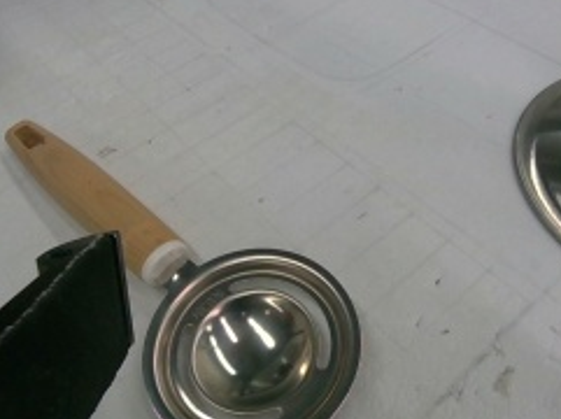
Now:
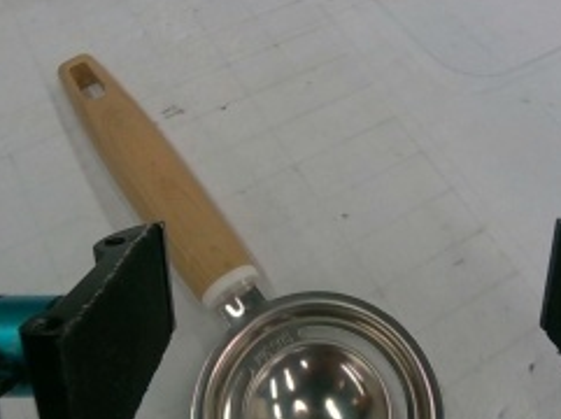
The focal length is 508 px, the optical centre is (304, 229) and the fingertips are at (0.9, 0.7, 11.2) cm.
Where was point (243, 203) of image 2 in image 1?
[174, 207]
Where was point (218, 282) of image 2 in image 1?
[151, 256]
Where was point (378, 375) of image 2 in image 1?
[300, 306]
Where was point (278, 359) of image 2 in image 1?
[213, 312]
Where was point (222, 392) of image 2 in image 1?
[166, 345]
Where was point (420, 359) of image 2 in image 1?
[334, 285]
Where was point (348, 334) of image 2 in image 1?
[271, 280]
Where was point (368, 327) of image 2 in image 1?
[288, 270]
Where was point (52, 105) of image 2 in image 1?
[3, 166]
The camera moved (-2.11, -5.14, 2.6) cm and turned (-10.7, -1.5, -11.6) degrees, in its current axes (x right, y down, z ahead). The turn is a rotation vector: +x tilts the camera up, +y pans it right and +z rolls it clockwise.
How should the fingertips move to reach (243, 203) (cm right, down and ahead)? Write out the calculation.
In image 1: (174, 207)
Lens distortion: small
Without the rotation = (174, 207) rotated by (10.7, 1.5, 11.6) degrees = (201, 86)
Shift in y = 86 - 203 = -117 px
Pixels from centre = 86 - 229 = -143 px
Depth = (focal length * move down - pixels from centre * move ahead) / shift = (508 * (-5.14) - (-143) * 2.6) / (-117) = (-2611.12 - (-371.8)) / (-117) = -2239.32 / (-117) = 19.1 cm
Right of the camera = (x - centre x) * depth / focal length = (243 - 304) * 19.1 / 508 = -2.3 cm
Down from the camera = (y - centre y) * depth / focal length = (203 - 229) * 19.1 / 508 = -1.0 cm
From the fingertips = (right, down, depth) - fingertips = (-2.3, -1.0, 19.1) - (0.9, 0.7, 11.2) = (-3.2, -1.7, 7.9) cm
Between the fingers? no
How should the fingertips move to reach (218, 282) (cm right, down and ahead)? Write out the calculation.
In image 1: (151, 256)
Lens distortion: small
Without the rotation = (151, 256) rotated by (10.7, 1.5, 11.6) degrees = (171, 131)
Shift in y = 131 - 282 = -151 px
Pixels from centre = 131 - 229 = -98 px
Depth = (focal length * move down - pixels from centre * move ahead) / shift = (508 * (-5.14) - (-98) * 2.6) / (-151) = (-2611.12 - (-254.8)) / (-151) = -2356.32 / (-151) = 15.6 cm
Right of the camera = (x - centre x) * depth / focal length = (218 - 304) * 15.6 / 508 = -2.6 cm
Down from the camera = (y - centre y) * depth / focal length = (282 - 229) * 15.6 / 508 = 1.6 cm
From the fingertips = (right, down, depth) - fingertips = (-2.6, 1.6, 15.6) - (0.9, 0.7, 11.2) = (-3.5, 0.9, 4.4) cm
Between the fingers? no
